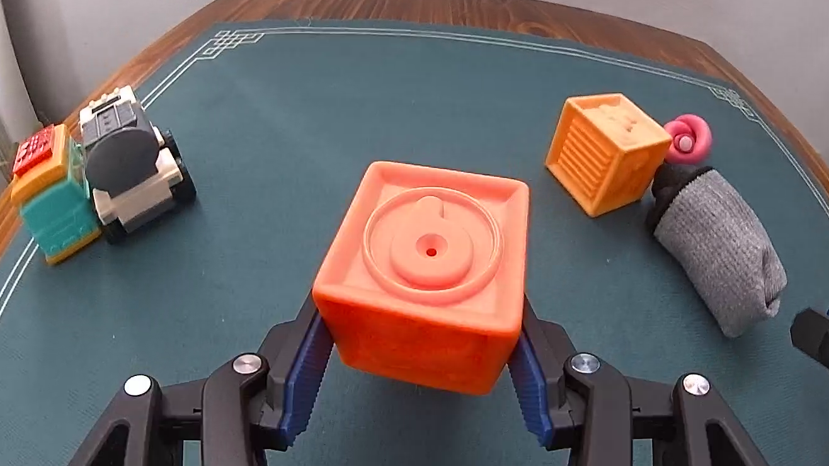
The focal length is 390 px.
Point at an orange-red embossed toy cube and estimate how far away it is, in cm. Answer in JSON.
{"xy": [423, 272], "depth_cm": 9.3}
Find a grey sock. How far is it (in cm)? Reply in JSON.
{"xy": [702, 221], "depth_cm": 17.5}
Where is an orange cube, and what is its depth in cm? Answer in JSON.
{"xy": [608, 150], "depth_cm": 20.3}
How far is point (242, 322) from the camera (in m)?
0.166
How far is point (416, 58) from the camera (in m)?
0.382
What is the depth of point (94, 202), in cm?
17.2
